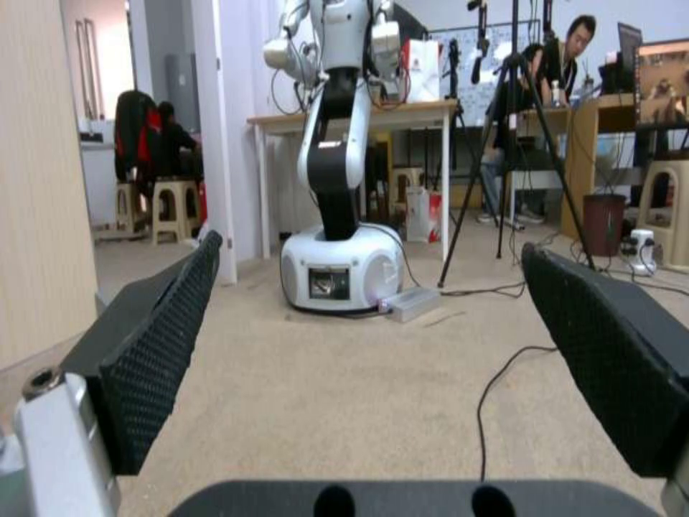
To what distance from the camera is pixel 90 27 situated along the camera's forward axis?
396.4 cm

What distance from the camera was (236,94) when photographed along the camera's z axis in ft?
6.431

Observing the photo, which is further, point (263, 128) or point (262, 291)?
point (263, 128)

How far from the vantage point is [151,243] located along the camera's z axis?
2.679 meters

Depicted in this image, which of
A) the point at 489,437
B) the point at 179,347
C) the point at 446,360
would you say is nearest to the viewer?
the point at 179,347

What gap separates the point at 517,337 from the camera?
1.110 m

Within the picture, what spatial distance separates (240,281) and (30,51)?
3.255 ft

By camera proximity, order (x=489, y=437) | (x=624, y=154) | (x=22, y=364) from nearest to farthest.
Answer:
1. (x=489, y=437)
2. (x=22, y=364)
3. (x=624, y=154)

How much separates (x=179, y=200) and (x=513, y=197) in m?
2.357

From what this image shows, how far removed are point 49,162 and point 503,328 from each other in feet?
5.289

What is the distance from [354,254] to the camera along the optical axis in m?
1.264

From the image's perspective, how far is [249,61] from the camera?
206.1 cm

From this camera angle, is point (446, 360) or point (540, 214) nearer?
point (446, 360)

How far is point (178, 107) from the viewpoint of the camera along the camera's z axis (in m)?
3.590

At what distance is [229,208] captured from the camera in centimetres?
167.4

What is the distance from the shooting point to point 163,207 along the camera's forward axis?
267.3cm

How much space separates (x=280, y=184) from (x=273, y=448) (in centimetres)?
180.3

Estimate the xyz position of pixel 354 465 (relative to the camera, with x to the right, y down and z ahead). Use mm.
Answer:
(18, 307, 693)

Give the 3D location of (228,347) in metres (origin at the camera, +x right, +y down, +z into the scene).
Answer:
(-0.388, 0.219, 1.161)

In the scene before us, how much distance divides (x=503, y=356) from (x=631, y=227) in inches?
52.61

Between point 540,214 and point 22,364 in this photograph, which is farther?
point 540,214

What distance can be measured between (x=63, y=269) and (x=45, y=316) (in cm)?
13.1

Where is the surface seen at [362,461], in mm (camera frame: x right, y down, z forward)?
(34, 303, 699)
